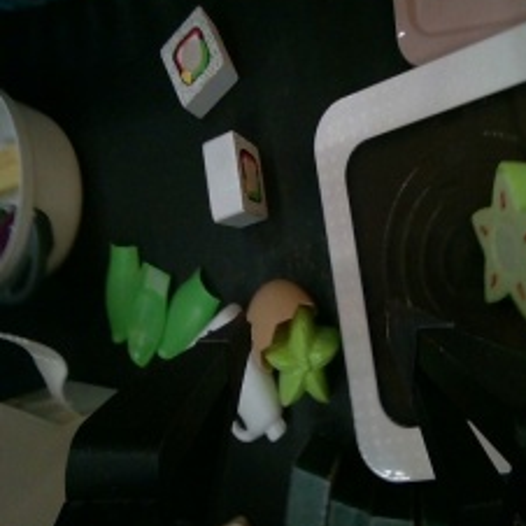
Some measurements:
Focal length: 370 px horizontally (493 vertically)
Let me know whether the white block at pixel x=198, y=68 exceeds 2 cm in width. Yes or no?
Yes
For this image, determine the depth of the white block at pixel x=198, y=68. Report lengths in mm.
227 mm
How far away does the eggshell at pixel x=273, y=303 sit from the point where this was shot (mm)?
207 mm
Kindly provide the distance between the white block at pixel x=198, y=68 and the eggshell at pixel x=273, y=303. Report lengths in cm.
12.0 cm
